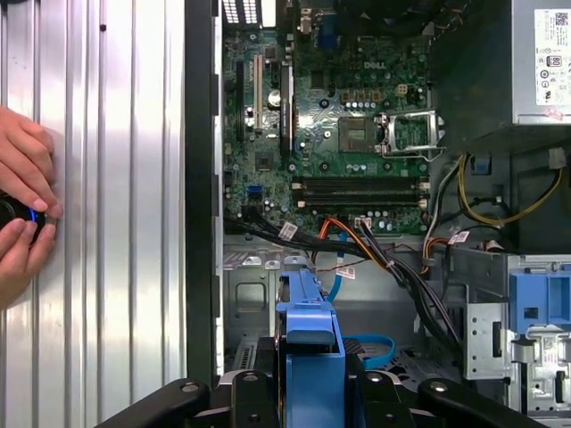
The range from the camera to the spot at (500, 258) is 29 cm.
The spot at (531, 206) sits 36 cm from the camera.
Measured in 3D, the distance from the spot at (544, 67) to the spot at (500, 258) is 16 cm.
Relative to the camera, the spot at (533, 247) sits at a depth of 39 cm.
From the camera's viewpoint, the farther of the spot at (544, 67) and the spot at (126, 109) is the spot at (126, 109).
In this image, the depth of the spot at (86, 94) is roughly 44 cm.
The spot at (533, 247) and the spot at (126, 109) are 51 cm apart.
